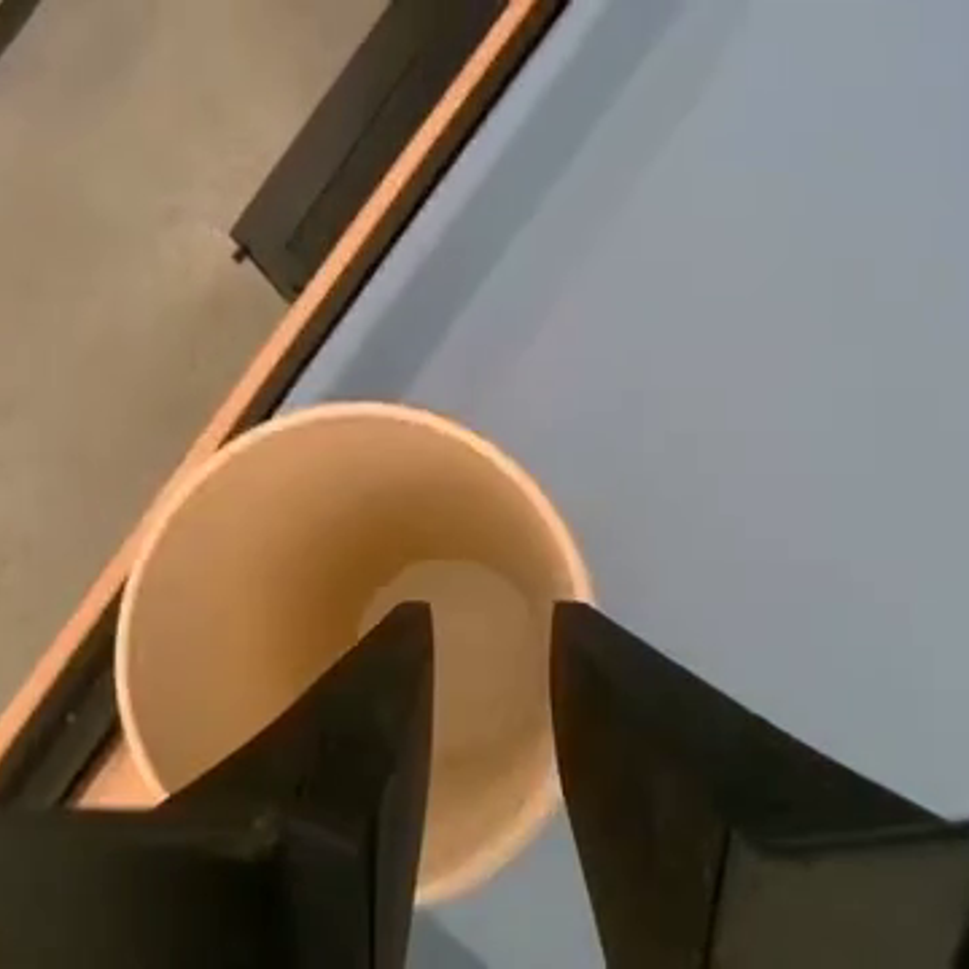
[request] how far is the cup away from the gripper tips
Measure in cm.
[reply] 8.7 centimetres
